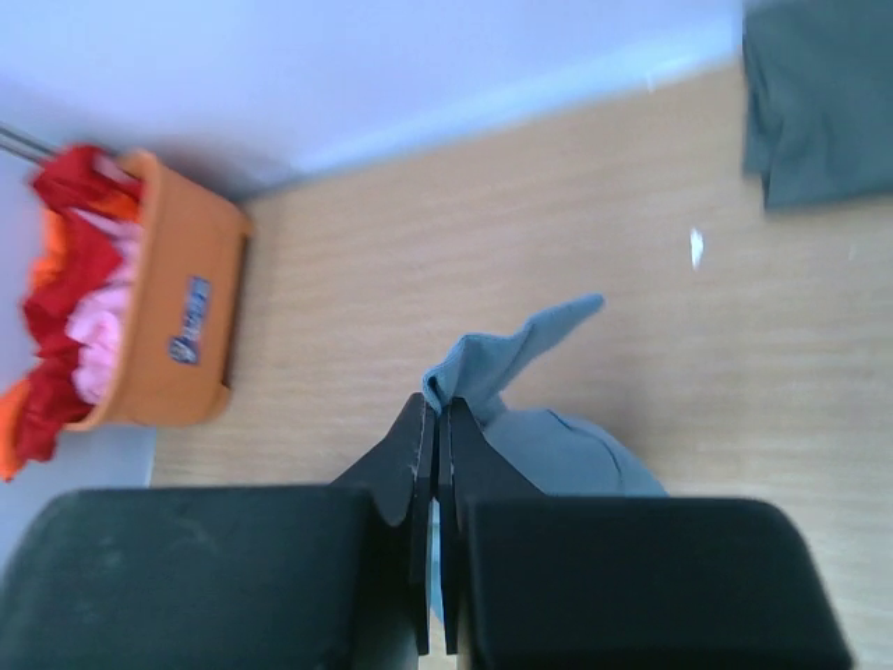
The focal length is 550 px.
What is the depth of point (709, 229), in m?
0.51
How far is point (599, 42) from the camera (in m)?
0.56
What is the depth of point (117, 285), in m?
0.79
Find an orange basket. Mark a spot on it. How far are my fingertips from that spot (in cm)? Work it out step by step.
Where the fingertips would meet: pixel (438, 400), depth ≈ 14.9 cm
Orange basket: pixel (177, 320), depth ≈ 71.5 cm
Forward = object depth − fingertip depth = 71.5 − 14.9 = 56.6 cm
Right of the fingertips ≈ -35.3 cm
Down from the fingertips ≈ -3.6 cm
Total distance = √(forward² + right² + down²) = √(56.6² + (-35.3)² + (-3.6)²) = 66.8 cm
